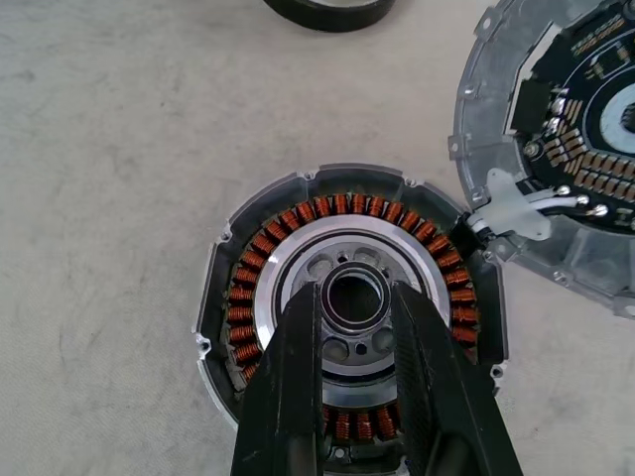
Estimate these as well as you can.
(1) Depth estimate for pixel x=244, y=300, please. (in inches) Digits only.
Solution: 4.4
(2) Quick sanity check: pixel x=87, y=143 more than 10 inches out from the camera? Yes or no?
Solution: no
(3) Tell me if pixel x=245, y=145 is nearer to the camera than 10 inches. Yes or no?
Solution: yes
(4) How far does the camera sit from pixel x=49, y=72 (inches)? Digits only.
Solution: 7.2
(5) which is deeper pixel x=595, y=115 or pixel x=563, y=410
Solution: pixel x=563, y=410
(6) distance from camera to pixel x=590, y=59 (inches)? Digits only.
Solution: 3.6
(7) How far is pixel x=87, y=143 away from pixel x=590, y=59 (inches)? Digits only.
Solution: 7.0
